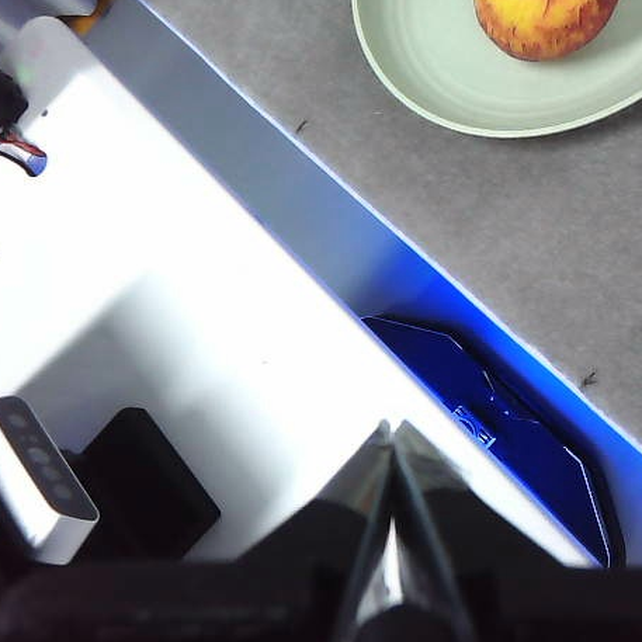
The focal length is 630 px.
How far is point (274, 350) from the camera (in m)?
0.354
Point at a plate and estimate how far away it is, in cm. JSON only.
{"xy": [441, 59], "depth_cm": 35.2}
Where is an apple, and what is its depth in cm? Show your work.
Location: (545, 13)
Edges: (479, 22), (606, 22)
Size in pixels = 606 - 479 = 127 px
Real size ≈ 5.7 cm
Depth = focal length * real size / size in pixels = 630 * 5.7 / 127 = 28.3 cm
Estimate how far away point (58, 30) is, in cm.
45.6
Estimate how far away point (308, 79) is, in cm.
37.9
